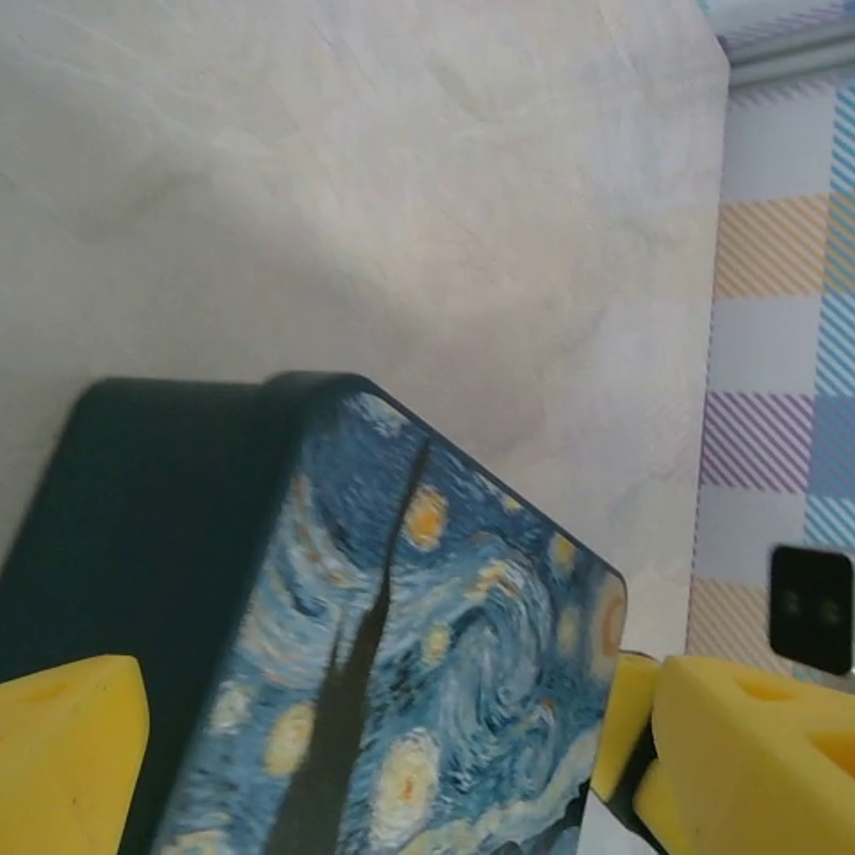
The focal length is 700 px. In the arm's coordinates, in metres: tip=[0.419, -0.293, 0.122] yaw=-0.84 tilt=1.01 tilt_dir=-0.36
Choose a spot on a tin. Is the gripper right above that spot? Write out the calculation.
Tin: at (423, 659)
Where the gripper would land: (271, 656)
Error right in the picture ~ 0.041 m
Error up in the picture ~ -0.014 m
Picture right, in the arm's axes = (cos(yaw), sin(yaw)) = (cos(-0.84), sin(-0.84)) = (0.667, -0.745)
Picture up, in the arm's axes = (-sin(yaw), cos(yaw)) = (0.745, 0.667)
Move = error right * picture right + error up * picture up = 0.041 * (0.667, -0.745) + (-0.014) * (0.745, 0.667) = (0.017, -0.040) m
New position = tip + move = (0.419, -0.293) + (0.017, -0.040) = (0.436, -0.333) m
Length of the move = sqrt(0.017**2 + (-0.040)**2) = 0.043 m
Lined up (within 0.02 m)? 0.043 >= 0.02, so no
